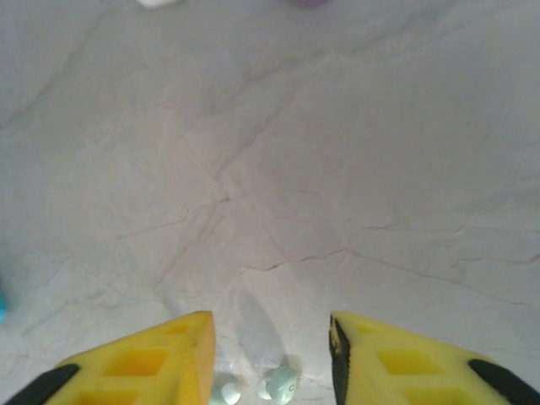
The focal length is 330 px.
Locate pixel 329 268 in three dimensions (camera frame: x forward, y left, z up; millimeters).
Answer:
(198, -38, -39)

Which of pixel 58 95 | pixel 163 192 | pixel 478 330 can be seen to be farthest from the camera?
pixel 58 95

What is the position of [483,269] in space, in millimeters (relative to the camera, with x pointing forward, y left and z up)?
(170, -113, -34)

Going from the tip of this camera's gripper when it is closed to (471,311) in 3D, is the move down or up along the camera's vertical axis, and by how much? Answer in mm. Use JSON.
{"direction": "down", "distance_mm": 21}

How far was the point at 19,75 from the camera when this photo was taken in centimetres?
29.9

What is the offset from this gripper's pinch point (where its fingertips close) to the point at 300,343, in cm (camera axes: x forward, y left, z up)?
(11.0, -2.0, -5.1)

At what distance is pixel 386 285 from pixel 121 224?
194 millimetres

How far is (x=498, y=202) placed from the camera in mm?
169

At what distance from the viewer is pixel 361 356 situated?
0.07 m

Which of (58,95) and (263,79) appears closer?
(263,79)

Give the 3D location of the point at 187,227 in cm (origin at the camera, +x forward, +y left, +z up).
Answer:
(23.3, 5.5, -1.7)

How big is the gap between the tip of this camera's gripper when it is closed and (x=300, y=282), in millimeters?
113

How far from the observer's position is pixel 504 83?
0.554ft

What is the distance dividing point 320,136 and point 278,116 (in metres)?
0.03

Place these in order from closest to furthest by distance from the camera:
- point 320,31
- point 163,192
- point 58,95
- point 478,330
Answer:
point 478,330, point 320,31, point 163,192, point 58,95

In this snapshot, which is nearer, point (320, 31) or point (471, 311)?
point (471, 311)

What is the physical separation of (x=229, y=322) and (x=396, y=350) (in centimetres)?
16.5

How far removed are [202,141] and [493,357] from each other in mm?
211

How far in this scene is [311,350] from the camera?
0.657 ft

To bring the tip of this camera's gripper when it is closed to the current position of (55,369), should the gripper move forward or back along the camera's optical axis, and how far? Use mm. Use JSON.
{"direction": "back", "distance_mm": 32}

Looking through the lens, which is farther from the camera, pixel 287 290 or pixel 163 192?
pixel 163 192

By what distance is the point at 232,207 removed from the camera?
0.22m

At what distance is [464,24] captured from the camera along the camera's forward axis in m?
0.18

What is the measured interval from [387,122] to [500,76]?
0.192 ft

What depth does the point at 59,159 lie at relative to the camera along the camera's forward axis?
0.916ft

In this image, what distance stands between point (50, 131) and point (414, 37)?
28.9cm

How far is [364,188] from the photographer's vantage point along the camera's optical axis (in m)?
0.19
